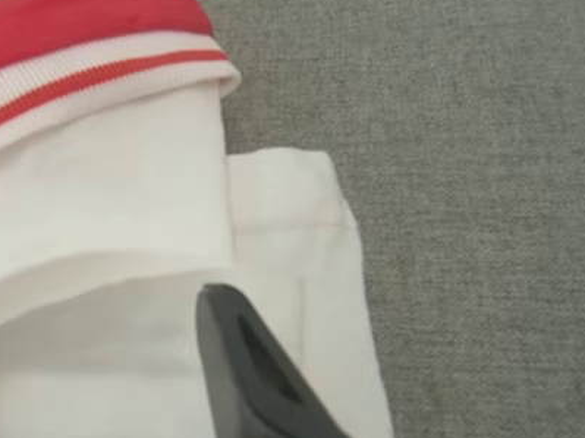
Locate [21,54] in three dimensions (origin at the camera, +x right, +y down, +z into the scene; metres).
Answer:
(-0.055, -0.035, 0.146)

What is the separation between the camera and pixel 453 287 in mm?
150

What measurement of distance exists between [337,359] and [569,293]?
4.4 centimetres

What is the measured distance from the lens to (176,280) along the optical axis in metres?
0.140

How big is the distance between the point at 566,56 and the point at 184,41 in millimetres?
90

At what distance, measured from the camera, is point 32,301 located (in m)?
0.133

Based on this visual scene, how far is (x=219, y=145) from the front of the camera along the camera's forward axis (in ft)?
0.515

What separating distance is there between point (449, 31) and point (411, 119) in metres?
0.033

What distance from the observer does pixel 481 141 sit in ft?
0.572

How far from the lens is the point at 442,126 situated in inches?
6.99

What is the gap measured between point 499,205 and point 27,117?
0.096 m

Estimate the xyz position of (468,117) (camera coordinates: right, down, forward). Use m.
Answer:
(0.037, -0.022, 0.179)

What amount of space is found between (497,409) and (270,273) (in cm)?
4.6

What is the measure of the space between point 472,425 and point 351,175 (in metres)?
0.060

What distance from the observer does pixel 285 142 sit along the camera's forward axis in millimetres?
174

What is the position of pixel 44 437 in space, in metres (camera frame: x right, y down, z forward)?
(-0.044, 0.040, 0.125)

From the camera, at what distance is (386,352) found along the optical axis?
5.51 inches

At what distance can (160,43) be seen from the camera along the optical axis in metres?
0.155
